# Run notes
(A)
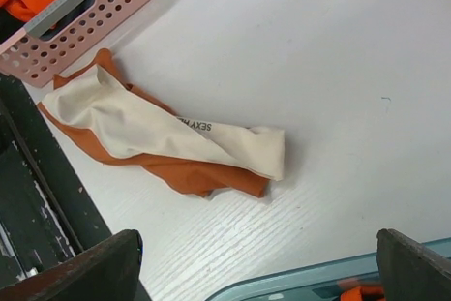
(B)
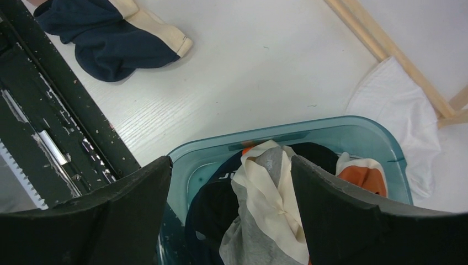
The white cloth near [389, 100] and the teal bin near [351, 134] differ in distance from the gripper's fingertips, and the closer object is the teal bin.
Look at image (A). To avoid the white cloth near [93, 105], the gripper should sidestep right.
